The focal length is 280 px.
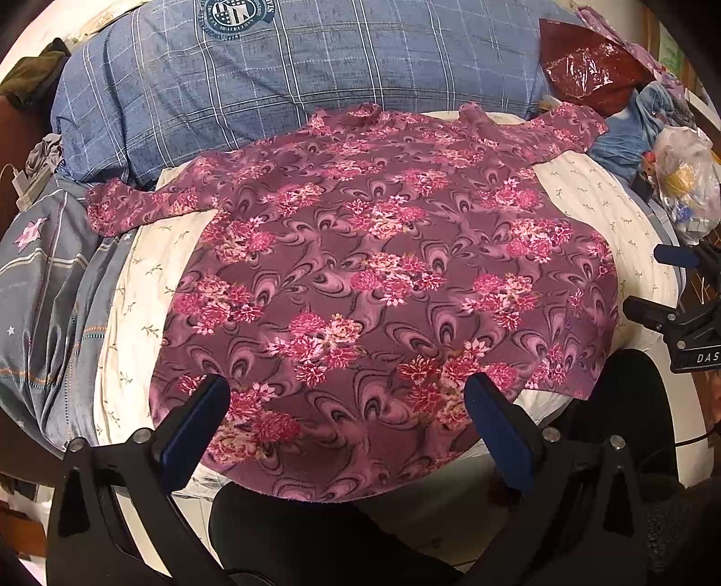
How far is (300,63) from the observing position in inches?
14.29

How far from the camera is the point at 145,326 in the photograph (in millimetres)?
225

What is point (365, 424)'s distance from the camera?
16.8 cm

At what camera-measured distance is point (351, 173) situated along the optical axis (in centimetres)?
33.8

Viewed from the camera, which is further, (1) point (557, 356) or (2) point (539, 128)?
(2) point (539, 128)

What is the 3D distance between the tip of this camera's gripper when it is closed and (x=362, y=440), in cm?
6.7

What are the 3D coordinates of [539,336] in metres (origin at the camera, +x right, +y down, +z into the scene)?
(0.156, 0.032, 0.187)

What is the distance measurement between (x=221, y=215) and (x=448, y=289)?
26.2 cm

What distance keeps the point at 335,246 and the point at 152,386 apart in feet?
0.69

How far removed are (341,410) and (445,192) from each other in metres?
0.27

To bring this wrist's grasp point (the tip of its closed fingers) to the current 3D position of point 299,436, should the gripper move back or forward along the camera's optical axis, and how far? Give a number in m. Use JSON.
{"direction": "forward", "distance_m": 0.034}

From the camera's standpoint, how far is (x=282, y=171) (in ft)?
1.16

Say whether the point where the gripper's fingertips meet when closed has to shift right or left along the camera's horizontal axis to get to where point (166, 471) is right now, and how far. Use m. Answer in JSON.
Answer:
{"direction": "left", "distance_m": 0.050}

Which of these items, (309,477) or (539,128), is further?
(539,128)

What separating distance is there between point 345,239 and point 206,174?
0.803 ft

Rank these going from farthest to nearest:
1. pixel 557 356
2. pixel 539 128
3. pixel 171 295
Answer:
pixel 539 128 → pixel 171 295 → pixel 557 356

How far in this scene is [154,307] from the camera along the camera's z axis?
0.24 m

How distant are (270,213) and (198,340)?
0.17 m

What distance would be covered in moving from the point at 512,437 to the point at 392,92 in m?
0.56

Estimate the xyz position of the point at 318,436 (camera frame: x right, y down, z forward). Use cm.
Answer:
(-2.0, 9.0, 16.4)

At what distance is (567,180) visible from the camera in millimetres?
313

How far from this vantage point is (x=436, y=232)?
0.26 metres

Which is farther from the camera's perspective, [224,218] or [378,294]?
[224,218]

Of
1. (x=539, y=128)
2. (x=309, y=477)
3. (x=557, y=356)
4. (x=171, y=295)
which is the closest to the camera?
(x=309, y=477)

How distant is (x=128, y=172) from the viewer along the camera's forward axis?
378 mm

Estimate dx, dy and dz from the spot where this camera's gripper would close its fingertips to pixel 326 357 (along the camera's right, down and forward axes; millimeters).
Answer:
(-16, 9, 68)

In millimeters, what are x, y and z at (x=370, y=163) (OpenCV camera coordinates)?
(28, -184, 350)
